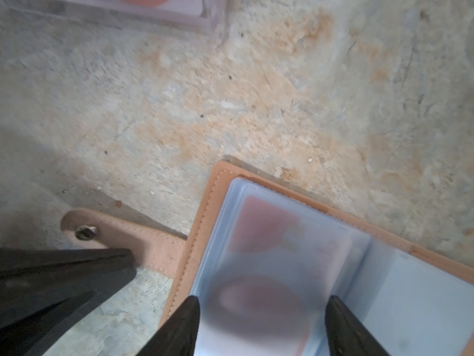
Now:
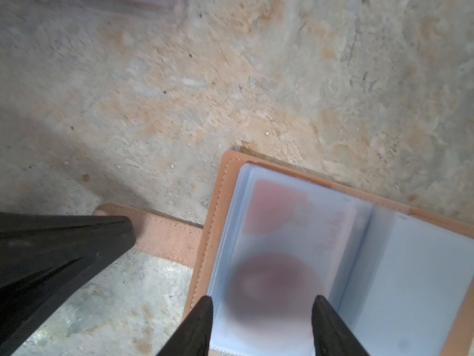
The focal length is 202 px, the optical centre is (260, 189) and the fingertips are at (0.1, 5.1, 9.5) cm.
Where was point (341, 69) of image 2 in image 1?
[394, 91]
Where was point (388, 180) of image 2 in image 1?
[442, 212]
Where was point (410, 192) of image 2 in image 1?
[466, 225]
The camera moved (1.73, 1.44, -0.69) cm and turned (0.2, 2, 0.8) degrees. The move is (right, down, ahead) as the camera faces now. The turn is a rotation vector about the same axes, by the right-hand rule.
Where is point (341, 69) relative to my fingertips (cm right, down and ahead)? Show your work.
Match in image 1: (394, 91)
Lens distortion: small
With the camera's turn undone = (394, 91) rotated by (-0.2, -2, -0.8) degrees = (383, 92)
Parallax in x = 383 - 341 = 42 px
Pixels from centre = 383 - 260 = 123 px
Depth = (focal length * move right - pixels from centre * move ahead) / parallax = (202 * 1.73 - 123 * (-0.69)) / 42 = (349.46 - (-84.87)) / 42 = 434.33 / 42 = 10.3 cm
Right of the camera ~ 4.2 cm
Down from the camera ~ -5.7 cm
From the fingertips = (right, down, depth) - fingertips = (4.2, -5.7, 10.3) - (0.1, 5.1, 9.5) = (4.1, -10.8, 0.8) cm
If I closed now, would that point be between the fingertips? no
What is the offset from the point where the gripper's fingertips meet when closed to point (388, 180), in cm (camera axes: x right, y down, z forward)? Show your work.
Match in image 1: (442, 212)
Lens distortion: small
With the camera's turn undone = (442, 212) rotated by (-0.2, -2, -0.8) degrees = (430, 210)
Parallax in x = 430 - 388 = 42 px
Pixels from centre = 430 - 260 = 170 px
Depth = (focal length * move right - pixels from centre * move ahead) / parallax = (202 * 1.73 - 170 * (-0.69)) / 42 = (349.46 - (-117.3)) / 42 = 466.76 / 42 = 11.1 cm
Right of the camera = (x - centre x) * depth / focal length = (388 - 260) * 11.1 / 202 = 7.0 cm
Down from the camera = (y - centre y) * depth / focal length = (180 - 189) * 11.1 / 202 = -0.5 cm
From the fingertips = (right, down, depth) - fingertips = (7.0, -0.5, 11.1) - (0.1, 5.1, 9.5) = (6.9, -5.6, 1.6) cm
If I closed now, would that point be between the fingertips? no
